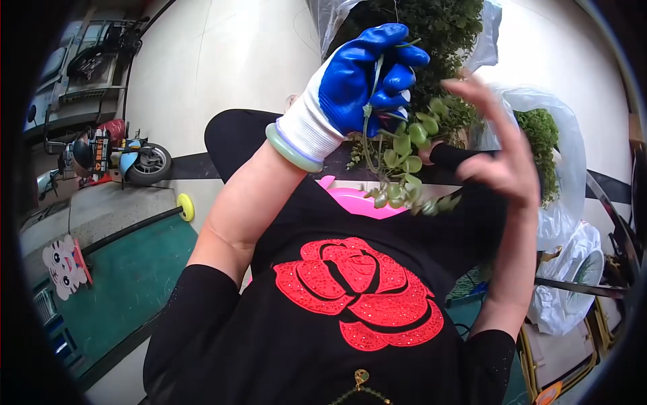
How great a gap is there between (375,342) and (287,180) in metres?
0.194

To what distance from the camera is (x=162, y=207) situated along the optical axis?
3.507 ft

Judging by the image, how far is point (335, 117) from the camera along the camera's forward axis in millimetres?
175

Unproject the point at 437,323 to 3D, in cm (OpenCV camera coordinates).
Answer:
(11.1, 13.4, 17.2)

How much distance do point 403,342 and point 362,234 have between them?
0.707ft

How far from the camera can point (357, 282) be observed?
20.8 centimetres

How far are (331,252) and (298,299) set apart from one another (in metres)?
0.099

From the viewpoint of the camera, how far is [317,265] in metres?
0.220

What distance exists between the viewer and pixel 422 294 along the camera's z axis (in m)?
0.207

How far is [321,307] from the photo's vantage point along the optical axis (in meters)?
0.169

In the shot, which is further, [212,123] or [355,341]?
[212,123]

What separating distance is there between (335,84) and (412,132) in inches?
3.39

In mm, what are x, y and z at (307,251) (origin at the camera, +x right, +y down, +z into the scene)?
(-38, 75, 281)

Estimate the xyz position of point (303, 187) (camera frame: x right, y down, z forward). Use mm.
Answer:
(-70, -23, 458)

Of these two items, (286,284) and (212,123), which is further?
(212,123)

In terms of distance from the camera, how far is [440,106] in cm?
19.2

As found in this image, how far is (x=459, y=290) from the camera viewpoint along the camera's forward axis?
0.650 metres

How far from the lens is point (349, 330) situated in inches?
6.37

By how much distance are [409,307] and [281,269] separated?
0.145 meters

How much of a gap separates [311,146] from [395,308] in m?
0.186
